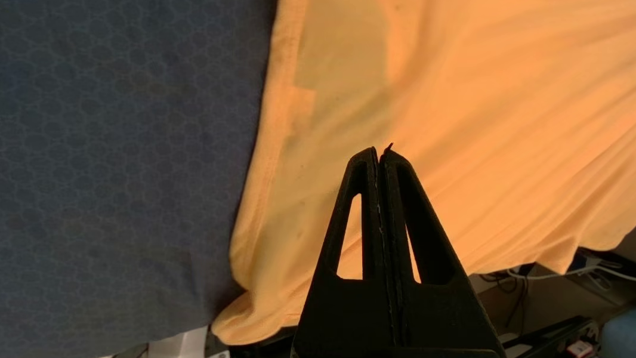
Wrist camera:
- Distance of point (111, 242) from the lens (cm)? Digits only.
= 18.4
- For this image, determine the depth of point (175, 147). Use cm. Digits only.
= 18.1
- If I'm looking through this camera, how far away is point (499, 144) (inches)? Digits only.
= 10.5
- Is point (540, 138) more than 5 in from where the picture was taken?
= Yes.
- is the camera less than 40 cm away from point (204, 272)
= Yes.
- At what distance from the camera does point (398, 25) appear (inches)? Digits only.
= 8.0
